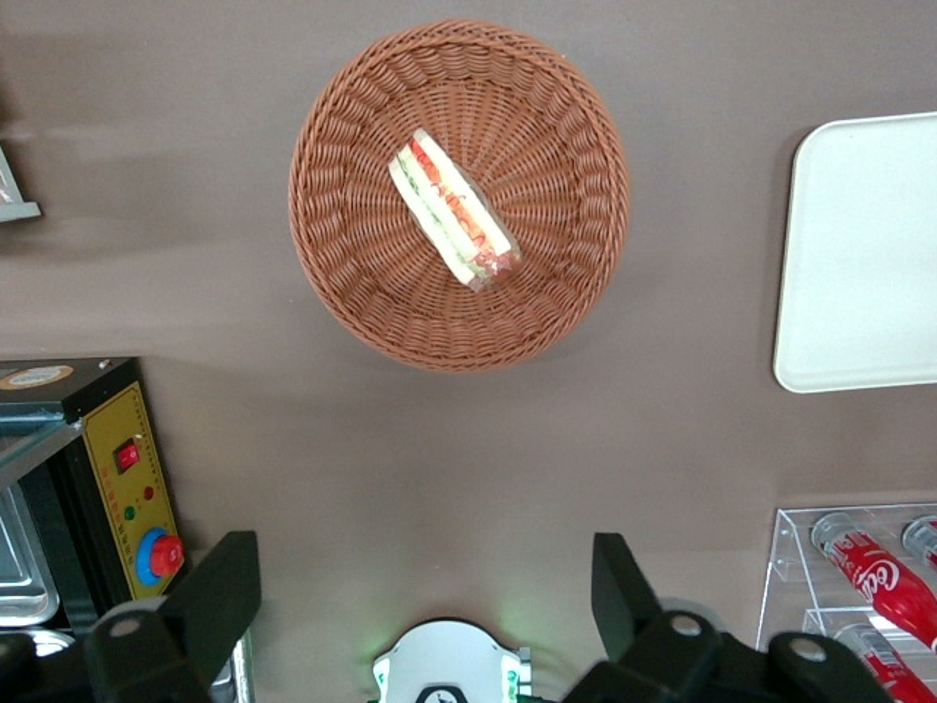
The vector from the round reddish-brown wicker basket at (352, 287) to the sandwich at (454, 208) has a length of 14.3 cm.
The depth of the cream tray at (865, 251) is 55.0 cm.
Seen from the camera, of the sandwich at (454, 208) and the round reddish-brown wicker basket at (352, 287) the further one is the round reddish-brown wicker basket.
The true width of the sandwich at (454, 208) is 5.2 cm.
